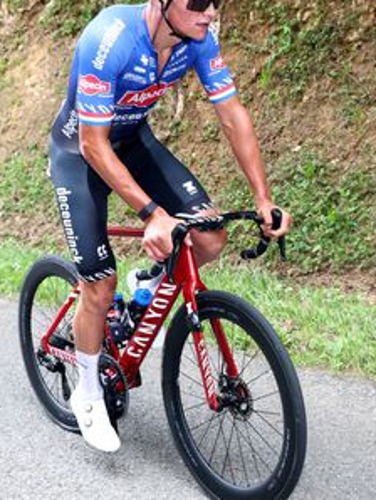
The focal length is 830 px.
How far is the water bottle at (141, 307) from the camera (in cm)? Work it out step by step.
Endpoints: (147, 288), (130, 319)
Real size ~ 16.2 cm
Apparent size = sqrt((147 - 130)**2 + (319 - 288)**2) = 35 px
Distance = focal length * real size / apparent size = 830 * 16.2 / 35 = 384.2 cm
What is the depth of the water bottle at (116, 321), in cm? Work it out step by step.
Endpoints: (115, 294), (118, 344)
Real size ~ 23.4 cm
Apparent size = sqrt((118 - 115)**2 + (344 - 294)**2) = 50 px
Distance = focal length * real size / apparent size = 830 * 23.4 / 50 = 388.4 cm
